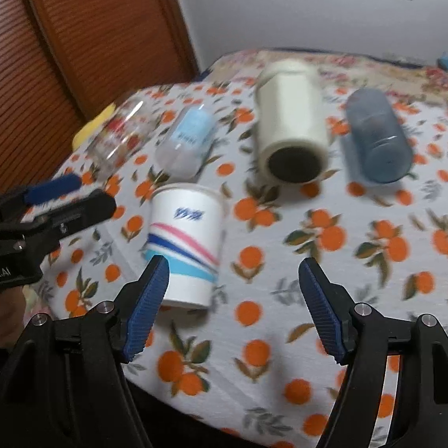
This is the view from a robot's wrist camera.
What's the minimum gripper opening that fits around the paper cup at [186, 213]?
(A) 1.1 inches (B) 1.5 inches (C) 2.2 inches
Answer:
C
